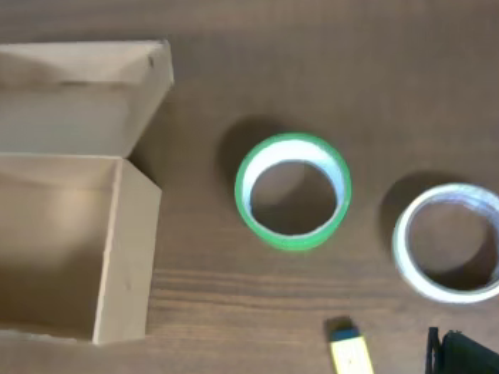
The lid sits 16 in from the gripper's fingertips.
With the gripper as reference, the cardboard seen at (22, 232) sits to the left.
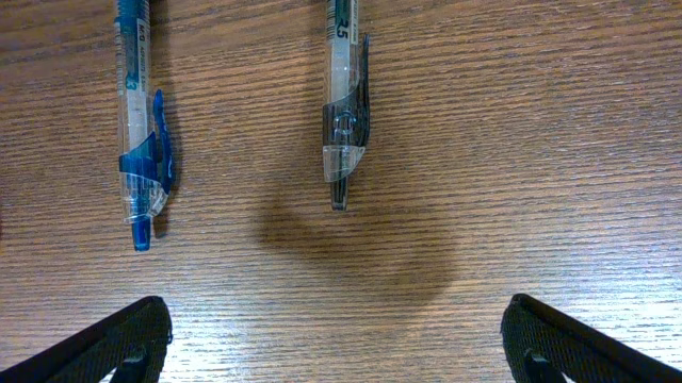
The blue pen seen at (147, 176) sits 3 in from the gripper's fingertips.
